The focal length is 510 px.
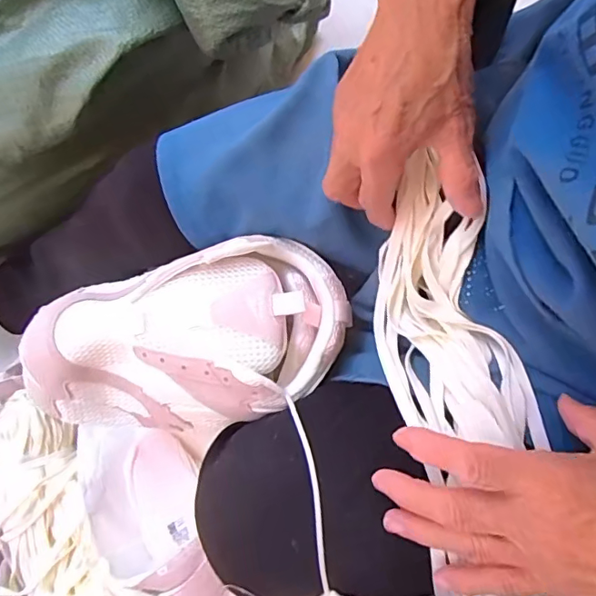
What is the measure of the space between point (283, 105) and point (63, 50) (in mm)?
206

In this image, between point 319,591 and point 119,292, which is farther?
point 119,292

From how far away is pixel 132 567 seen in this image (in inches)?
18.49

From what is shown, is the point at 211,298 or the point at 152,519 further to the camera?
the point at 152,519

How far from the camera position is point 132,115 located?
564 mm

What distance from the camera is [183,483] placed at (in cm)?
49.6

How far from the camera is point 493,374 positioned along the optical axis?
0.32 meters

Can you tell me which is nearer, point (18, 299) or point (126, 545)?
point (126, 545)

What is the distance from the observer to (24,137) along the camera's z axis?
0.46 meters

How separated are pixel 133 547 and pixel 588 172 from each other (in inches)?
18.88

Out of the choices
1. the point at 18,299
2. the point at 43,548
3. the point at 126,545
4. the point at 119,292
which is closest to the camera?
the point at 119,292

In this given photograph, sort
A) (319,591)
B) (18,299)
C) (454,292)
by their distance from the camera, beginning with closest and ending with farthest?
(319,591)
(454,292)
(18,299)

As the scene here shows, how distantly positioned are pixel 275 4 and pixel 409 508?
1.344 ft

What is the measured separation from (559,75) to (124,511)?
500 mm

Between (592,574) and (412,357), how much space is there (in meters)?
0.16

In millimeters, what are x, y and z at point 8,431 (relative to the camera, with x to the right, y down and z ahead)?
(-319, 147, 561)

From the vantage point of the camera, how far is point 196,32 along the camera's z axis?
0.44 metres

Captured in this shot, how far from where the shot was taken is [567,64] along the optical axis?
10.27 inches

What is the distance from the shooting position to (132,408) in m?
0.40

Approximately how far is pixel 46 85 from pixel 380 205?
31.2 centimetres

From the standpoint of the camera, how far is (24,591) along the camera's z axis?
541 millimetres

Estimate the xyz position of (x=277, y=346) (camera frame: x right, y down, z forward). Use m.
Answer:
(-0.014, 0.033, 0.345)

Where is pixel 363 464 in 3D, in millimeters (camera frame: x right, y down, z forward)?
(51, 129, 393)
